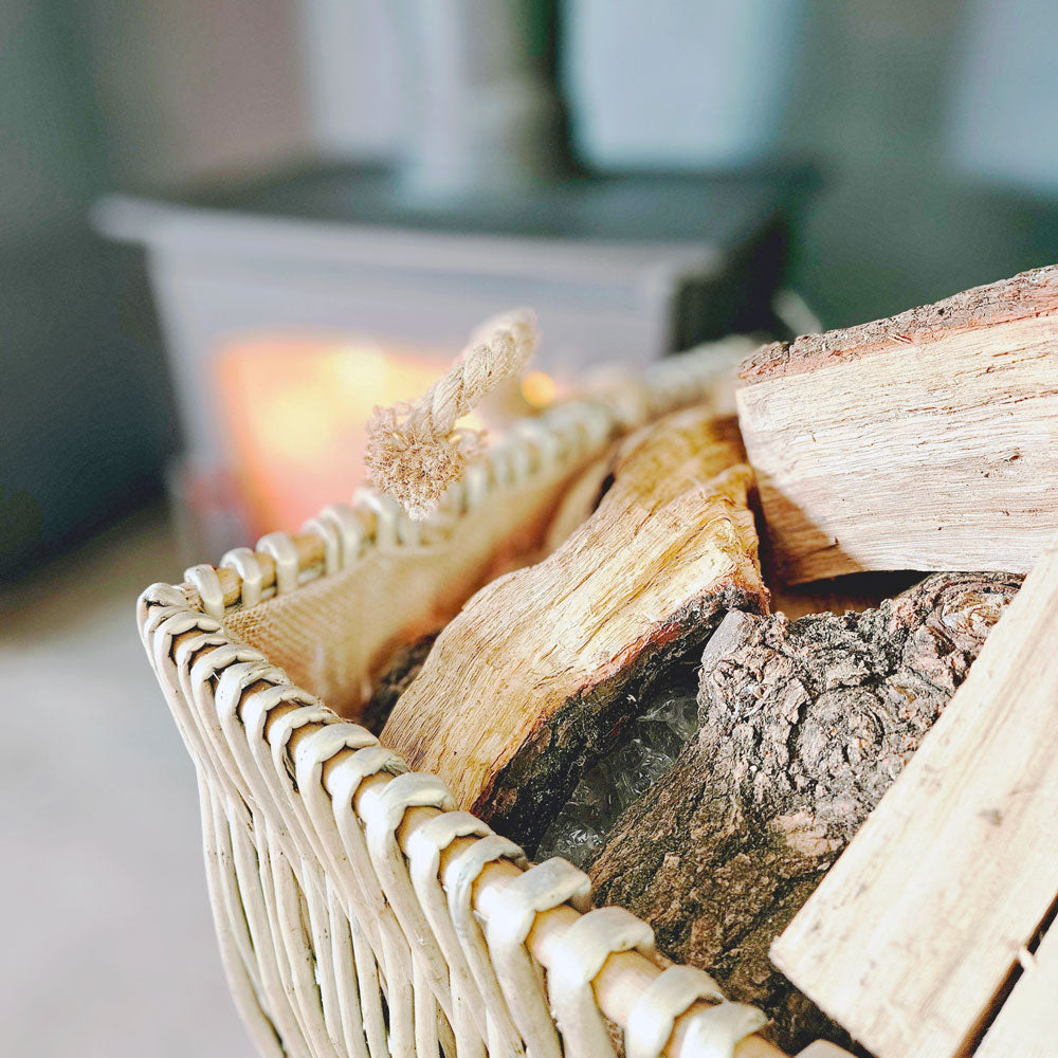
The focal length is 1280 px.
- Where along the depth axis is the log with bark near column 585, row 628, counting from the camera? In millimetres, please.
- around 504 mm
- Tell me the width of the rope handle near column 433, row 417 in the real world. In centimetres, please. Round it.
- around 3 cm
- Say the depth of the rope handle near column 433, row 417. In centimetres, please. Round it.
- around 51 cm
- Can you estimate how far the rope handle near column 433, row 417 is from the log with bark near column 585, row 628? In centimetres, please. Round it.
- around 10 cm
